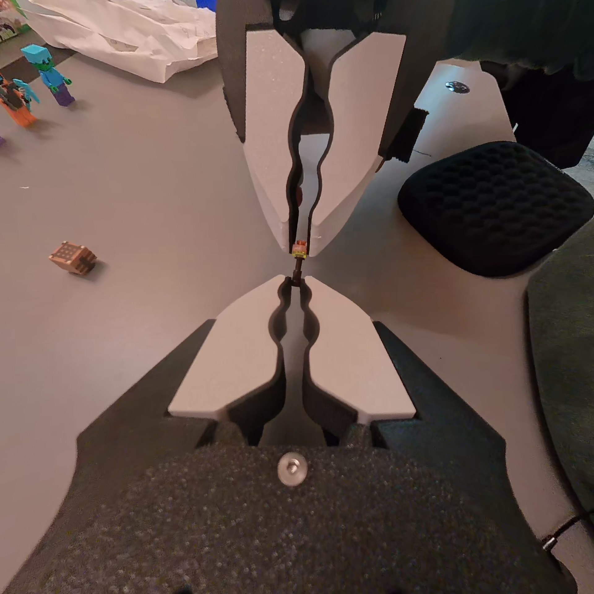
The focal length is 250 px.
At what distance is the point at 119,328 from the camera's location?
0.529 feet

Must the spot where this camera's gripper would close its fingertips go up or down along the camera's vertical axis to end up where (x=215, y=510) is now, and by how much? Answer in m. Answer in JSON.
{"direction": "down", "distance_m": 0.046}

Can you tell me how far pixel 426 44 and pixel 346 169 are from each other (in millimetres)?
50

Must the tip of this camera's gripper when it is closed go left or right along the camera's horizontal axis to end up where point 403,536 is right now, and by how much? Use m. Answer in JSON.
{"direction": "right", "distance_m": 0.019}

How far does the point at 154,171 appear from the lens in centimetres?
23.2

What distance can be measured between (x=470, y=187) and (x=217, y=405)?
0.894 feet

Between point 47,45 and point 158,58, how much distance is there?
194 millimetres

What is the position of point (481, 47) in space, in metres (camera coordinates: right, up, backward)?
(0.123, 0.165, -0.165)

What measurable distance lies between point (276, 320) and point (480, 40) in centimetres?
22.6

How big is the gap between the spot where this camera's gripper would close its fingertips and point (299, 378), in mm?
61

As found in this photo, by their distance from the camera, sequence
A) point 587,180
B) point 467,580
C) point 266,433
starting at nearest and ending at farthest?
point 467,580 → point 266,433 → point 587,180

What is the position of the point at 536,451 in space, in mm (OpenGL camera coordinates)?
(141, -91, -146)

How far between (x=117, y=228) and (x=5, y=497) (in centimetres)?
16.9

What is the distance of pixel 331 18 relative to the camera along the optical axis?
0.342ft

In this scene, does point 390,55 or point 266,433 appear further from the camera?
point 266,433

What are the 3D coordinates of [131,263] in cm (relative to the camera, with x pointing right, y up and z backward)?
(-12.2, 2.5, -18.4)

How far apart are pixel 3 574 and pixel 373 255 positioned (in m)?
0.263

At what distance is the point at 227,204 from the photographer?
22.0 cm

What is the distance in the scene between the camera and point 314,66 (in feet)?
0.402

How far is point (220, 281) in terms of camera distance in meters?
0.183

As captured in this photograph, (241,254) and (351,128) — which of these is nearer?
(351,128)

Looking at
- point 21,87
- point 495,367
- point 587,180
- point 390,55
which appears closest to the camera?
point 390,55

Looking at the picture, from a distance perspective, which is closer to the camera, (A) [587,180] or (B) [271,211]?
(B) [271,211]

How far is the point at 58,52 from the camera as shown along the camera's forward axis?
1.050 ft

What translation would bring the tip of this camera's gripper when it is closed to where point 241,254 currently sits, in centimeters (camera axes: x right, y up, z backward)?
(-4.2, 2.4, -5.2)

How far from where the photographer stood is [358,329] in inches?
3.59

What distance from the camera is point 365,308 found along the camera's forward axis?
183mm
